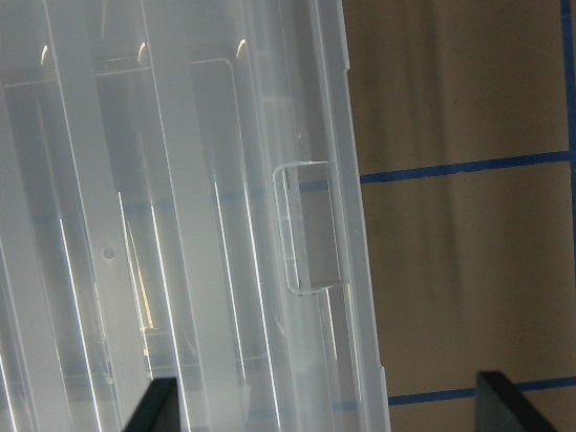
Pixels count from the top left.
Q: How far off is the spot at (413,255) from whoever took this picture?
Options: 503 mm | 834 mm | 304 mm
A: 503 mm
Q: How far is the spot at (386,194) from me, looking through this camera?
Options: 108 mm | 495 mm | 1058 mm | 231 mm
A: 495 mm
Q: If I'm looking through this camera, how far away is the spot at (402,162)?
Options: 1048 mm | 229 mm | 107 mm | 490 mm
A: 490 mm
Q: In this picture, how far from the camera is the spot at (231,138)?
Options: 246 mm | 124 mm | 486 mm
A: 486 mm
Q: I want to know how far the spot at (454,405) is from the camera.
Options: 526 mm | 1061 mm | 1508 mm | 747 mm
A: 526 mm
